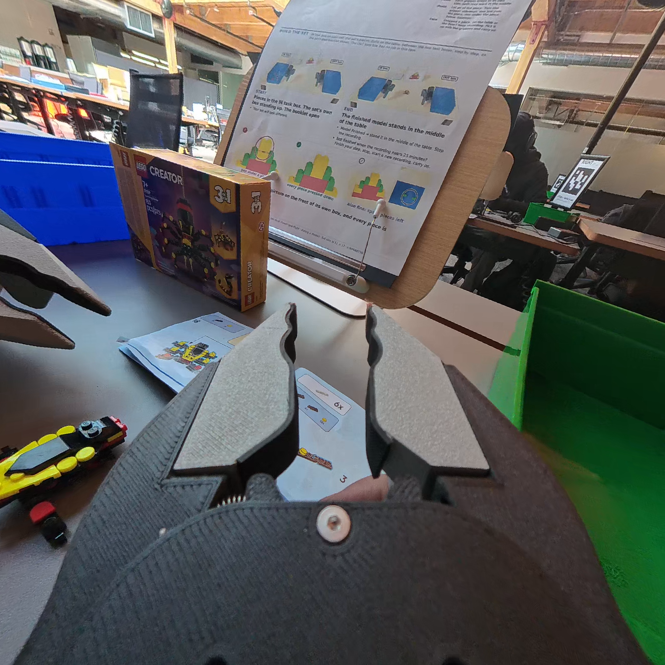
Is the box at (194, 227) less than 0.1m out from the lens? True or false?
false

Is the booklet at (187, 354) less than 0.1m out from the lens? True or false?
false

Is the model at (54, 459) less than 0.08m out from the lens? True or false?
false

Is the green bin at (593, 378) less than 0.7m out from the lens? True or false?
true

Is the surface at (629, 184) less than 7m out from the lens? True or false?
true

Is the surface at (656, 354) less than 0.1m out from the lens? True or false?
false

